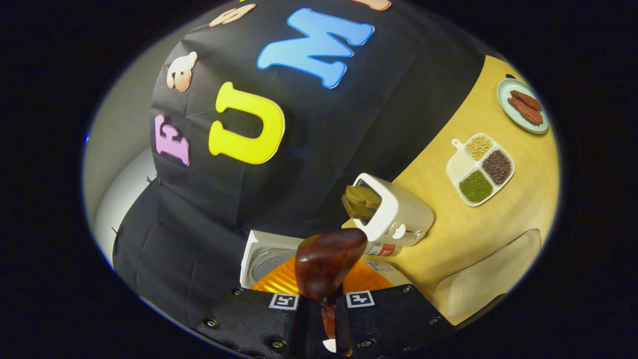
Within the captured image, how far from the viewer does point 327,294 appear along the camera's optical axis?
0.07m

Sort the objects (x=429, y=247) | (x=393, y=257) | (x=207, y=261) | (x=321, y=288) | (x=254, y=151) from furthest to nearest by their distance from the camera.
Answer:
(x=207, y=261)
(x=254, y=151)
(x=393, y=257)
(x=429, y=247)
(x=321, y=288)

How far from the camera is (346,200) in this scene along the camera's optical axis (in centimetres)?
39.6

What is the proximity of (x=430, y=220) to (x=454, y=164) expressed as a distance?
17.0cm

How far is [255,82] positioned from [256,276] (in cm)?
62.0

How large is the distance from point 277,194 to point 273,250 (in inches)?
16.50

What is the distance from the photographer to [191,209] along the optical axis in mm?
705

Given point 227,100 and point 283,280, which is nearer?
point 283,280

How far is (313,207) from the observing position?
0.72 m

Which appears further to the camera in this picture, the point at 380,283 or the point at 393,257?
the point at 393,257

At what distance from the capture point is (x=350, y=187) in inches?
15.41

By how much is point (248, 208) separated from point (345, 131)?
1.956 ft

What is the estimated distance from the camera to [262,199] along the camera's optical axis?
2.286 feet

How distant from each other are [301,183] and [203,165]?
1.534 ft

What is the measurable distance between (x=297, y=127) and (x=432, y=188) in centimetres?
46.0

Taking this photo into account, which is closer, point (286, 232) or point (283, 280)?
point (283, 280)

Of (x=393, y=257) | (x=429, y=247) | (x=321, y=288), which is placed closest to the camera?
(x=321, y=288)

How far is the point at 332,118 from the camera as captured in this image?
47.0 centimetres

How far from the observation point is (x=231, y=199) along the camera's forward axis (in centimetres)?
69.4

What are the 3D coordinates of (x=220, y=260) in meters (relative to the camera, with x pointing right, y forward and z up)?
(-0.722, 0.873, -0.636)

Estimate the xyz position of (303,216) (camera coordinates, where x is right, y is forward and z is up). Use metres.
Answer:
(-0.079, 0.764, -0.187)

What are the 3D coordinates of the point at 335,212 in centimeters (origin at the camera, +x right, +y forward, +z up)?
(7.3, 74.1, -15.6)

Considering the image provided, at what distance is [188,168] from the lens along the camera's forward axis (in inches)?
23.61
